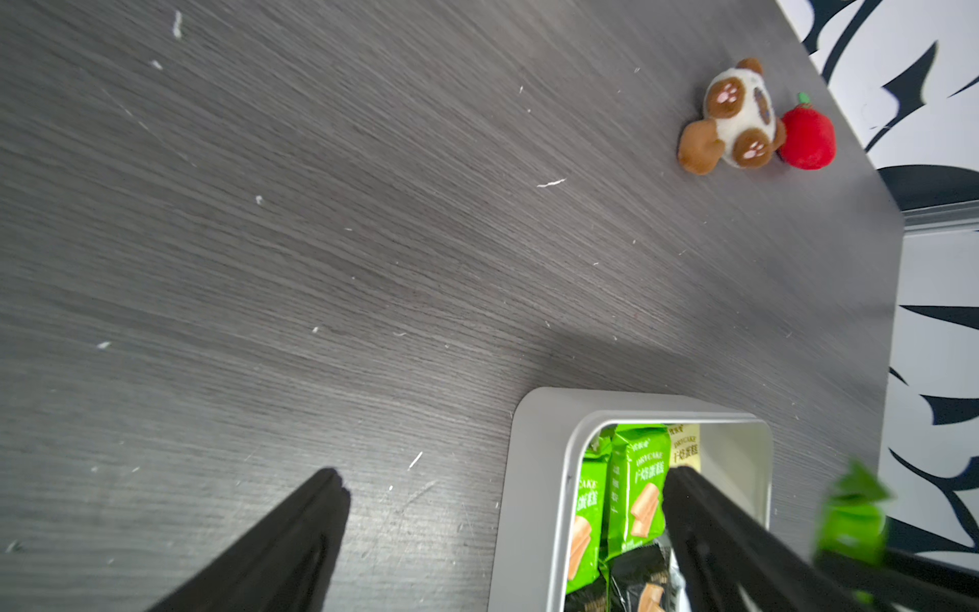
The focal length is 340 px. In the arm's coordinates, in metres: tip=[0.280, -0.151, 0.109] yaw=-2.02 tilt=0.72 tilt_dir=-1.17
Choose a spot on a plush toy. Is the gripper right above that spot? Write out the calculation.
Plush toy: at (739, 134)
Where the gripper would land: (402, 410)
Error right in the picture ≈ 0.263 m
Error up in the picture ≈ 0.184 m
Picture right, in the arm's axes = (cos(yaw), sin(yaw)) = (cos(-2.02), sin(-2.02)) = (-0.434, -0.901)
Picture up, in the arm's axes = (-sin(yaw), cos(yaw)) = (0.901, -0.434)
Move = error right × picture right + error up × picture up = 0.263 × (-0.434, -0.901) + 0.184 × (0.901, -0.434) = (0.052, -0.317) m
New position = tip + move = (0.280, -0.151) + (0.052, -0.317) = (0.332, -0.468) m
Distance to move = √(0.052² + (-0.317)²) = 0.321 m
Lined up (within 0.02 m)? 0.321 ≥ 0.02, so no
